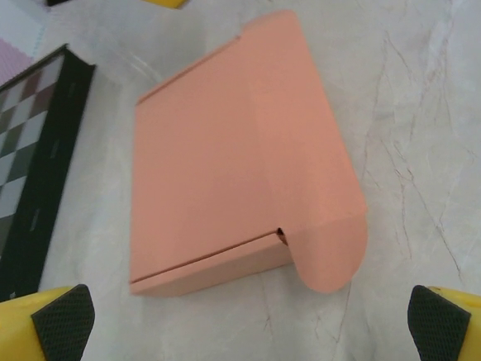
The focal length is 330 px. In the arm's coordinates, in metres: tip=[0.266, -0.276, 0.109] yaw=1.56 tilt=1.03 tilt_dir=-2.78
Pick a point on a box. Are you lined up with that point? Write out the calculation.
Box: pixel (236, 165)
Spot straight below the gripper: (343, 321)
Error right in the picture ~ -0.036 m
Error up in the picture ~ 0.080 m
Picture right, in the arm's axes = (cos(yaw), sin(yaw)) = (cos(1.56), sin(1.56)) = (0.011, 1.000)
Picture up, in the arm's axes = (-sin(yaw), cos(yaw)) = (-1.000, 0.011)
Move = error right * picture right + error up * picture up = -0.036 * (0.011, 1.000) + 0.080 * (-1.000, 0.011) = (-0.080, -0.035) m
Goal = tip + move = (0.266, -0.276) + (-0.080, -0.035) = (0.186, -0.311) m
Distance to move = sqrt((-0.080)**2 + (-0.035)**2) = 0.087 m
Lined up (within 0.02 m)? 0.087 >= 0.02, so no
